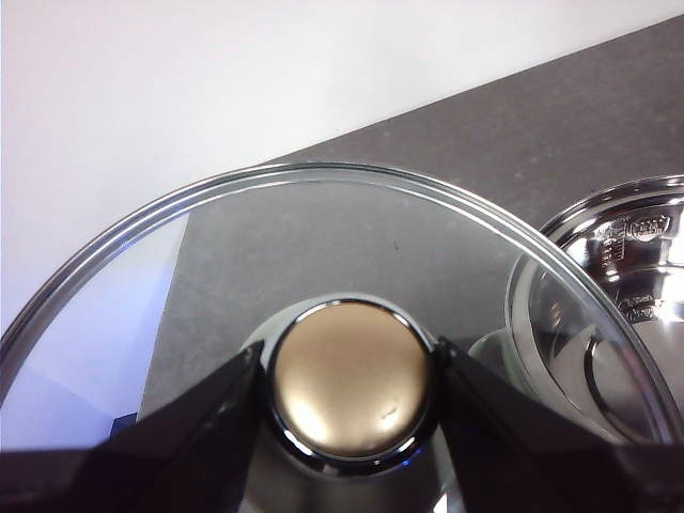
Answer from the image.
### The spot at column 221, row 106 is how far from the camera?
0.778 m

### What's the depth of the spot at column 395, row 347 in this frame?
0.113 m

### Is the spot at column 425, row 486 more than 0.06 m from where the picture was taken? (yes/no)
yes

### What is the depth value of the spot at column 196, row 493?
0.084 m

